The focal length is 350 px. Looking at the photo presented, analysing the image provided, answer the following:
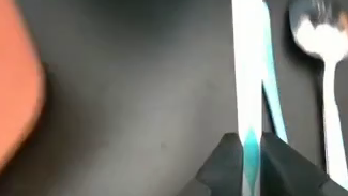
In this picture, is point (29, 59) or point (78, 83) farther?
point (78, 83)

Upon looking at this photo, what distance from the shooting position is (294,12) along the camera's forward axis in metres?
0.220

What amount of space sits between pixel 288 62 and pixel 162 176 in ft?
0.338

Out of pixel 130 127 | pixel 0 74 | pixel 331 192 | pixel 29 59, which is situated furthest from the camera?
pixel 130 127

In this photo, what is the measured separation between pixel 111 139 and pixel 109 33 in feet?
0.214

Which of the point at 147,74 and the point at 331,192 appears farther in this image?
the point at 147,74

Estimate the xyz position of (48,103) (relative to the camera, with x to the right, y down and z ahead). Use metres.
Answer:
(-0.069, 0.003, 0.202)

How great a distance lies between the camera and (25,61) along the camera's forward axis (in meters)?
0.149

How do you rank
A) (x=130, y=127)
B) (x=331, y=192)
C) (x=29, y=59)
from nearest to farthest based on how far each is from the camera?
(x=331, y=192) < (x=29, y=59) < (x=130, y=127)

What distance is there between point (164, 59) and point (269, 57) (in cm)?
6.5

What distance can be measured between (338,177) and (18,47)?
17.1 cm

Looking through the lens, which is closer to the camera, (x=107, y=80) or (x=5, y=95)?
(x=5, y=95)

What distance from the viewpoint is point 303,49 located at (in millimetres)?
210

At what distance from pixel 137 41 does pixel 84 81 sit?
4.0 cm

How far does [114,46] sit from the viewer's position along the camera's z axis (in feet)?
0.698

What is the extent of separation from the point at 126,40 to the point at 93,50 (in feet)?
0.065

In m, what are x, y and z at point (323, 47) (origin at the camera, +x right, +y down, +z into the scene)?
(0.095, -0.032, 0.209)

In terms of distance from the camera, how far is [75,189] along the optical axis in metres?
0.188

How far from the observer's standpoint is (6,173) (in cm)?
19.1

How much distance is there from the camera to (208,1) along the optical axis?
22.3cm

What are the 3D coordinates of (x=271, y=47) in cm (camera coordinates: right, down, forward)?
(6.2, -3.2, 21.3)

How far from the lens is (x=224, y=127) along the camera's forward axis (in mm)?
198

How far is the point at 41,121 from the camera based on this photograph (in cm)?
19.9
